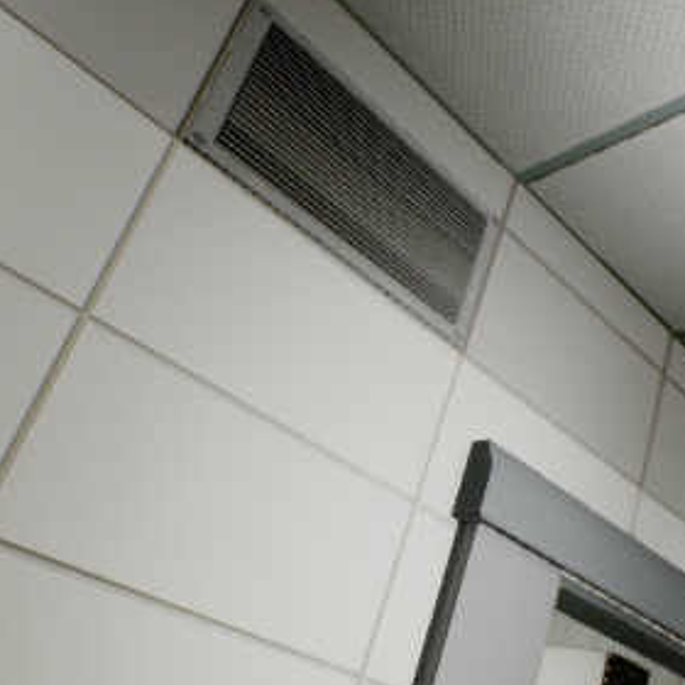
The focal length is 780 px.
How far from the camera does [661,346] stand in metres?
3.06

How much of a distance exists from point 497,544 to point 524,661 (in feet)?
1.20

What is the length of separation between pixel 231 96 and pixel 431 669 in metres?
1.57

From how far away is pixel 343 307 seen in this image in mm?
2175

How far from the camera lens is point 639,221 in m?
2.63

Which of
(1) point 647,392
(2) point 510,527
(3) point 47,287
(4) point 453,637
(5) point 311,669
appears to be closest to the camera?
(3) point 47,287

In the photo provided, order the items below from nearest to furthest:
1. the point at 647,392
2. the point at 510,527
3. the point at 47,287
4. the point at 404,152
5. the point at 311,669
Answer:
the point at 47,287 → the point at 311,669 → the point at 510,527 → the point at 404,152 → the point at 647,392

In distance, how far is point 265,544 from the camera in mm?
1891

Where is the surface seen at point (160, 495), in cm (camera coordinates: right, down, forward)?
(-40, 35, 177)

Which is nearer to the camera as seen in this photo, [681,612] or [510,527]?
[510,527]

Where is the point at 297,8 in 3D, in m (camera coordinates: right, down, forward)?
(-0.11, -0.89, 2.29)

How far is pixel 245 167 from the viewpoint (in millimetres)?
2075

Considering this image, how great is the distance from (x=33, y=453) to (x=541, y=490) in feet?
4.68

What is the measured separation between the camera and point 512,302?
2581mm

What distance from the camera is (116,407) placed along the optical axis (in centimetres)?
176

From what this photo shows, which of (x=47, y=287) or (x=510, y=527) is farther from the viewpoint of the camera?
(x=510, y=527)

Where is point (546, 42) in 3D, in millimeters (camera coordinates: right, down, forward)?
(567, -800, 2202)

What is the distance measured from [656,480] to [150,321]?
79.7 inches

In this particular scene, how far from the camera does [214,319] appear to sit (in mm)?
1945

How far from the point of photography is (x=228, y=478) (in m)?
1.88

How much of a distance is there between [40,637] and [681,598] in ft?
6.96

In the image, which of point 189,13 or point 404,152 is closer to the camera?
point 189,13

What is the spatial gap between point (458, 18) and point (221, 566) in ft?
5.20
